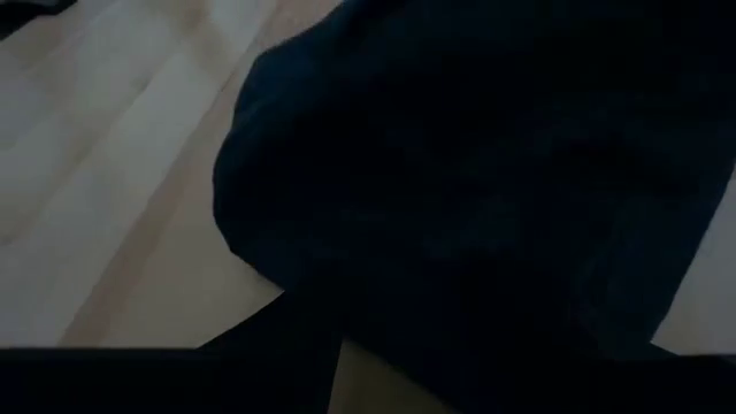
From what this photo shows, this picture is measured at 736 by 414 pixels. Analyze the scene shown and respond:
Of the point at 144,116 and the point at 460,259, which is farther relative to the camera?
the point at 144,116

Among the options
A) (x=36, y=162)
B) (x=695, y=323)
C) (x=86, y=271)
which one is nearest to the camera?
(x=695, y=323)

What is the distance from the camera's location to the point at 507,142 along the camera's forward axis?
119 millimetres

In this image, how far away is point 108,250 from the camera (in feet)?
0.42

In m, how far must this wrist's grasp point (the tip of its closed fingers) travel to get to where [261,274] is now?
0.04

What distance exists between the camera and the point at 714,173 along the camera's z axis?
113mm

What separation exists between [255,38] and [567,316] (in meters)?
0.20

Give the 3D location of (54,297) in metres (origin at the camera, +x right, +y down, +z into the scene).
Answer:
(-0.101, 0.029, 0.119)

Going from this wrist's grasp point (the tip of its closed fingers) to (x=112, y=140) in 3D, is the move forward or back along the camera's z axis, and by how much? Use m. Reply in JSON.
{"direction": "forward", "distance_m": 0.057}

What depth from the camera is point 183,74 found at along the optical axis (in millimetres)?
193

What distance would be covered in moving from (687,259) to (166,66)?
0.781 ft

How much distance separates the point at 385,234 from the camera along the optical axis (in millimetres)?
111

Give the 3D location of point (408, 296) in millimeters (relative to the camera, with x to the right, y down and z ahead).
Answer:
(10, 23, 98)

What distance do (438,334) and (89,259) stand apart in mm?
120

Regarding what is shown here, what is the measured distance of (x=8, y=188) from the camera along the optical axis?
152 millimetres

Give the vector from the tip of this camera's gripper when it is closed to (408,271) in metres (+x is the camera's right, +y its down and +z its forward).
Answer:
(0.000, -0.001, -0.007)

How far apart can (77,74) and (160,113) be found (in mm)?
77

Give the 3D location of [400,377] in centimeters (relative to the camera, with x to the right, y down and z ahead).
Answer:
(0.8, 4.2, 9.2)

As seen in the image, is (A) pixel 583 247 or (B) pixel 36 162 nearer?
(A) pixel 583 247

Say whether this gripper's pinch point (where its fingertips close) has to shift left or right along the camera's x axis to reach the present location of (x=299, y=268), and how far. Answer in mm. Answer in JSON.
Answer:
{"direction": "left", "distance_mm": 30}

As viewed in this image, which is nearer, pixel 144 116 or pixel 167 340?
pixel 167 340

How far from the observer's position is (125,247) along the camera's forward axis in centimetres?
12.9

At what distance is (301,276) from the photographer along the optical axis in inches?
4.14

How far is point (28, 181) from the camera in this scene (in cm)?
15.5

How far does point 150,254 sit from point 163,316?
25mm

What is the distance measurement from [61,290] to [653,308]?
0.18m

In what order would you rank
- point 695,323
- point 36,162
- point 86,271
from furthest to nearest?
point 36,162 → point 86,271 → point 695,323
